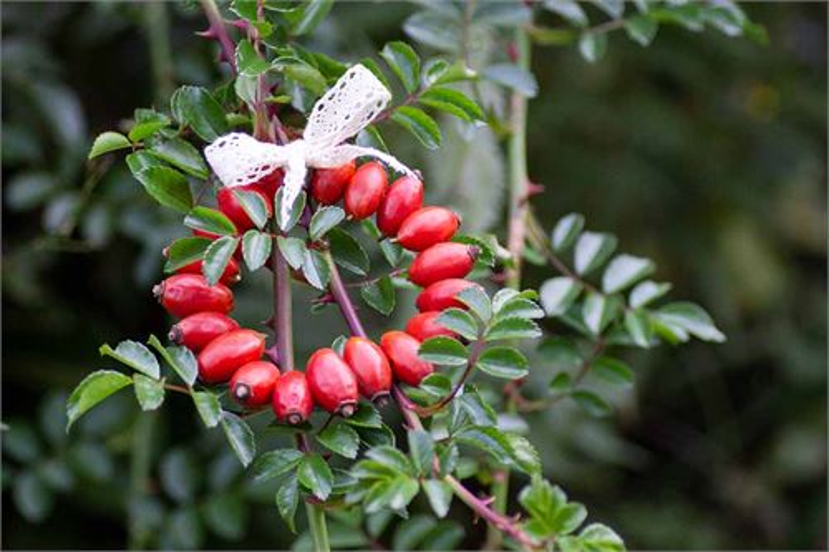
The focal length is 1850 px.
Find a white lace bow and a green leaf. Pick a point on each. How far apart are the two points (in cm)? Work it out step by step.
White lace bow: pixel (314, 143), depth ≈ 49.0 cm
Green leaf: pixel (690, 320), depth ≈ 62.1 cm
Gap across the image ≈ 12.9 cm
Depth gap = 62.1 - 49.0 = 13.1 cm
Total distance = √(gap across the image² + depth gap²) = √(12.9² + 13.1²) = 18.4 cm
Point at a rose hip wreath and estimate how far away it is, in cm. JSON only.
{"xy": [357, 353], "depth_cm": 46.8}
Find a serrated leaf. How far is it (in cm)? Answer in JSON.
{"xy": [93, 393], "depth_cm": 45.7}
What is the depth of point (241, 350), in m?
0.472
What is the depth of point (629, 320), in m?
0.624
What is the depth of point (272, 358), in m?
0.482
